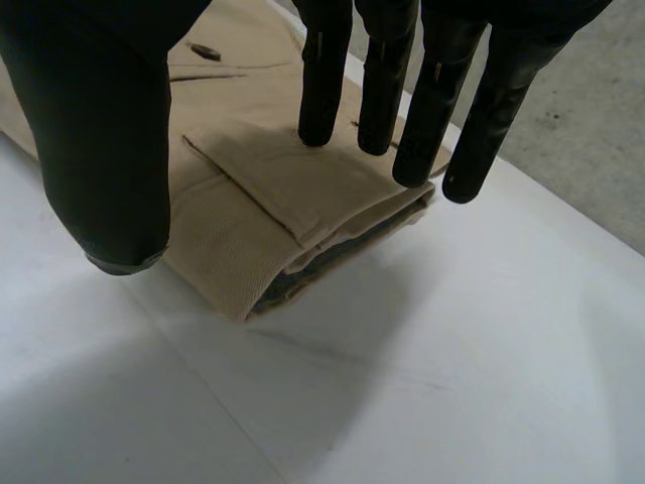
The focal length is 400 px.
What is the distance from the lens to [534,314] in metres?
0.23

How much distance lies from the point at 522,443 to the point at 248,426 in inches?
4.21

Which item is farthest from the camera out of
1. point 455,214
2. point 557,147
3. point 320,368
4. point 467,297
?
point 557,147

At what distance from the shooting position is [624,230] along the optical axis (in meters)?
0.49

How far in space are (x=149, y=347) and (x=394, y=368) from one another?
86 mm

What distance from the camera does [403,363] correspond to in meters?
0.15

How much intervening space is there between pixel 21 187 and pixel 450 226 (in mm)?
234

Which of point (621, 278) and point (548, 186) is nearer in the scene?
point (621, 278)

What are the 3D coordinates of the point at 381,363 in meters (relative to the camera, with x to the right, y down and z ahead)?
(0.023, 0.046, 0.147)

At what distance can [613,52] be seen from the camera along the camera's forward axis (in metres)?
0.46

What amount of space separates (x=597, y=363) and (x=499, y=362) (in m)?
0.08

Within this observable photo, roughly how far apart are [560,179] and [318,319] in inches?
19.55

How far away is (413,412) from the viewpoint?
0.446 feet

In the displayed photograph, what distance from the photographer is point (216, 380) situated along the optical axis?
11.3 cm

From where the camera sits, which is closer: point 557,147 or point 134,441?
point 134,441

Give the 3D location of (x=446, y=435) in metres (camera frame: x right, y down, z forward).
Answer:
(0.044, 0.067, 0.135)

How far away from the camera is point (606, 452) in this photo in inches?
6.50

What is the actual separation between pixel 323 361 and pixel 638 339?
25.7 centimetres

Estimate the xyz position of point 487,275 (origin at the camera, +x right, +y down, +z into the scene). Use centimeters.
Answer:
(10.1, 2.2, 23.7)

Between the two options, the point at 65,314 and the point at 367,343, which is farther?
the point at 367,343

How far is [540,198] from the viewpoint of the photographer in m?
0.46

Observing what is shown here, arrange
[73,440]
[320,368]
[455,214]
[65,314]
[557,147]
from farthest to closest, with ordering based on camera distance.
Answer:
1. [557,147]
2. [455,214]
3. [320,368]
4. [65,314]
5. [73,440]

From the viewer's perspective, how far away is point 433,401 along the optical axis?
0.472ft
